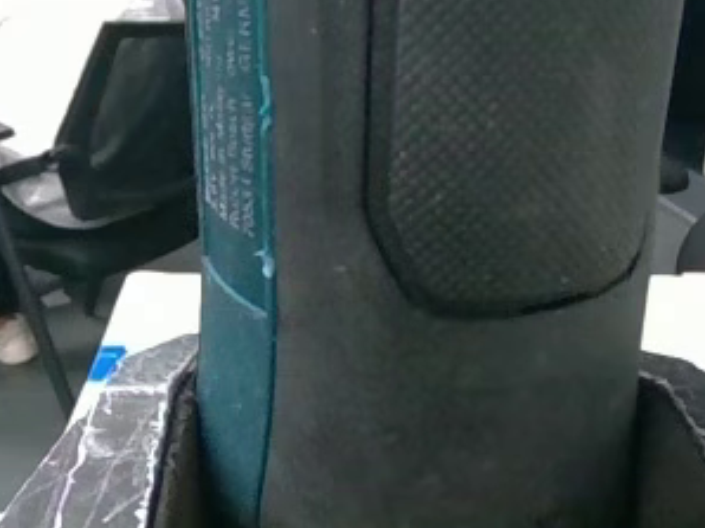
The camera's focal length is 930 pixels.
please estimate depth for pixel (514, 396)
Answer: About 6.6 cm.
If you stretched a string from pixel (689, 503) straight to pixel (514, 396), how long would it be?
Answer: About 1.7 cm.
I'd like the distance from the camera to pixel (568, 398).
Answer: About 6.9 cm.
How far from the camera would you say pixel (689, 503) is?
Answer: About 7.0 cm.
Pixel (644, 183): less than 5 cm from camera? Yes or no?
Answer: No.
